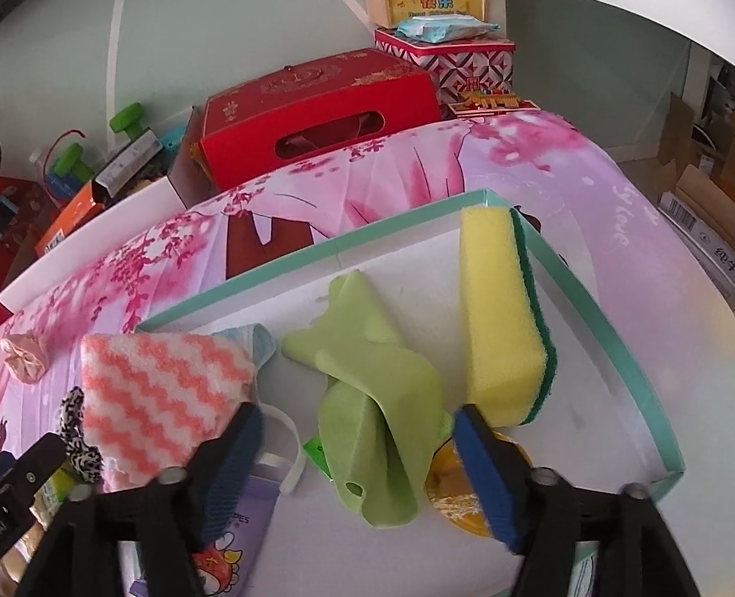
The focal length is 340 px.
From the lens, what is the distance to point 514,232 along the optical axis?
14.8cm

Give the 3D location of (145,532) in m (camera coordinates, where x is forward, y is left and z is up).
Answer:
(0.046, 0.045, -0.047)

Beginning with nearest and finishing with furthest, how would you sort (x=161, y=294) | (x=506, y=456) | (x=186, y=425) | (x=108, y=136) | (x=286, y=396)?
(x=506, y=456)
(x=186, y=425)
(x=286, y=396)
(x=161, y=294)
(x=108, y=136)

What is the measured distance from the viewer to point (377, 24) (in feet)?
1.684

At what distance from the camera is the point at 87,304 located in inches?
11.60

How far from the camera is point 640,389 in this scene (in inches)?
5.42

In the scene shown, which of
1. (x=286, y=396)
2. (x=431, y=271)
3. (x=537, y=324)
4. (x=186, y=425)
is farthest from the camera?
(x=431, y=271)

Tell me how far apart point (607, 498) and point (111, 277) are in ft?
1.437

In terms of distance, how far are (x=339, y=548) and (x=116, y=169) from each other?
508 millimetres

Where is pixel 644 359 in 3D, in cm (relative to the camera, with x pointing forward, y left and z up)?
(16.9, -18.4, -3.7)

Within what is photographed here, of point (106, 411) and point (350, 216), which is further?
point (350, 216)

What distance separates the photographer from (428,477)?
144mm

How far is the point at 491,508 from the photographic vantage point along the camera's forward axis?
0.073 metres

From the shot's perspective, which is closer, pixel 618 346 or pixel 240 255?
pixel 618 346

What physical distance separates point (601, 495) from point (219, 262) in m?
0.306

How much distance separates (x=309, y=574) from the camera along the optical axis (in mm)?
134

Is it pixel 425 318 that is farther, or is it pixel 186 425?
pixel 425 318

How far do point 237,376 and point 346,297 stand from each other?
0.094 m

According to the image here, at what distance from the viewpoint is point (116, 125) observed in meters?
0.444

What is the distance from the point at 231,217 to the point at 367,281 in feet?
0.581

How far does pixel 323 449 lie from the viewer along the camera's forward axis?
15.2cm

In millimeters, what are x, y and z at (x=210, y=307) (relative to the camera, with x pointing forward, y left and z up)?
(236, 116, -6)

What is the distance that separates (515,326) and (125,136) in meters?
0.752
